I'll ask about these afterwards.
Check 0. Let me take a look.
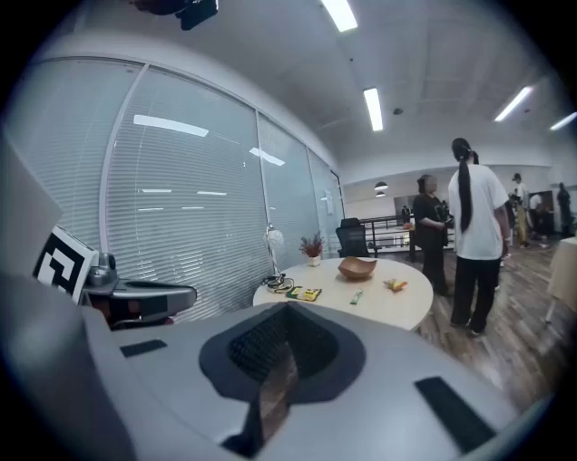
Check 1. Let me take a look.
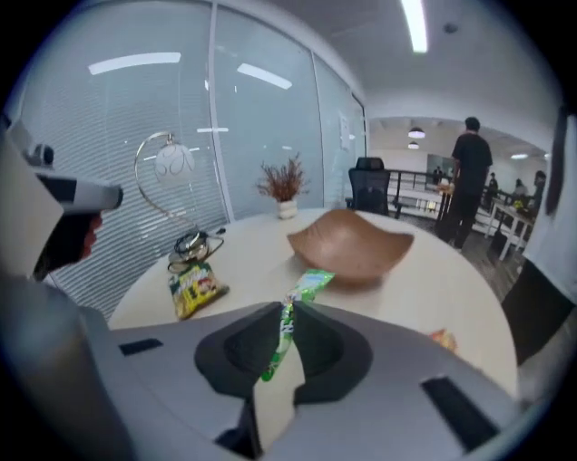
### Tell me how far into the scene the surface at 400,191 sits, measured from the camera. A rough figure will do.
Its depth is about 259 cm.

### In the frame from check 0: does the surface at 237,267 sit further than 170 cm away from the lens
No.

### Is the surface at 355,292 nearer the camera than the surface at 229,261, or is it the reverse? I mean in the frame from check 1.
the surface at 355,292

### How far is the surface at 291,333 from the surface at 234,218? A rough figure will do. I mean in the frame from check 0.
Close to 92 cm.

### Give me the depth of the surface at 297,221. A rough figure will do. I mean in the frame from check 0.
Roughly 155 cm from the viewpoint.

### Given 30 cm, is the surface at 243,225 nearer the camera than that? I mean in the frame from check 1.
No.

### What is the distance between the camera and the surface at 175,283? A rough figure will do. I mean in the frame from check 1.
The camera is 26 cm from the surface at 175,283.

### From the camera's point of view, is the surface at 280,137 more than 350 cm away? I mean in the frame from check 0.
No.

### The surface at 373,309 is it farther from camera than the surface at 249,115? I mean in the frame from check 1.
No.

